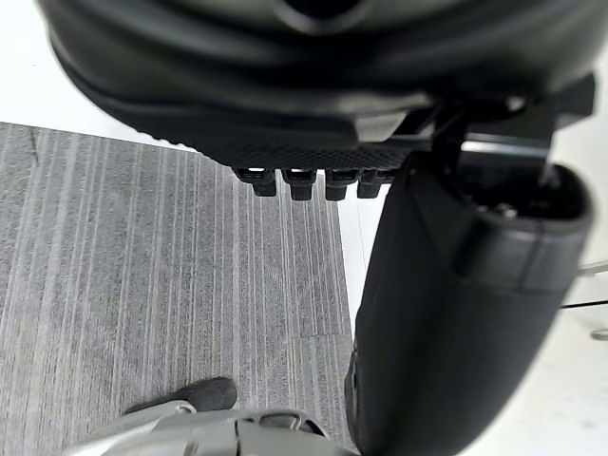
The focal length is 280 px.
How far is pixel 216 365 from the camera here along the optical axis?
1.815 feet

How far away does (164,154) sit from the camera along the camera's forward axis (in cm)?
62.8

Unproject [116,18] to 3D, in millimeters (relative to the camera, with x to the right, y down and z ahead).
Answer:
(-28, -31, 39)

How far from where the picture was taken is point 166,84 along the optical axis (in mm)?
47

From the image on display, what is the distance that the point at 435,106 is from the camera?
50 mm

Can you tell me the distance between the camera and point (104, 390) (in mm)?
472

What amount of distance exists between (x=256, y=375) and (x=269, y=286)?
0.602 ft

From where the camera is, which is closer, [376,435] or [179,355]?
[376,435]

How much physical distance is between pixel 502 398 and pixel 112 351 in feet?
1.997

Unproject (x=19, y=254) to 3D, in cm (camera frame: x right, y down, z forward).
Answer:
(-50.3, 2.2, 47.5)

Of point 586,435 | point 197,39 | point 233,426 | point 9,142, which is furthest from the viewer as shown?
point 9,142

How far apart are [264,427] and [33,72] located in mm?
740

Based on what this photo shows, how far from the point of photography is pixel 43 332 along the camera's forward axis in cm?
46.1

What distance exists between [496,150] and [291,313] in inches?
24.79

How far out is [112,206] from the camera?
556mm

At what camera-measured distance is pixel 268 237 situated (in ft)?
2.218

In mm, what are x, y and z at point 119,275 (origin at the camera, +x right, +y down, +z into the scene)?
(-367, 62, 529)

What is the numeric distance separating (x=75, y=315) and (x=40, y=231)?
0.535ft

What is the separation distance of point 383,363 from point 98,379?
599 mm

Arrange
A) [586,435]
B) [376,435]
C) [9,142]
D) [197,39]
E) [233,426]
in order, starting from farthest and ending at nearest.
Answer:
[9,142], [586,435], [233,426], [376,435], [197,39]

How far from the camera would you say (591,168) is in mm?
292

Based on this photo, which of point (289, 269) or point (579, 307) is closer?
point (579, 307)

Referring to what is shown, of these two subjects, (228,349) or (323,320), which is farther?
(323,320)
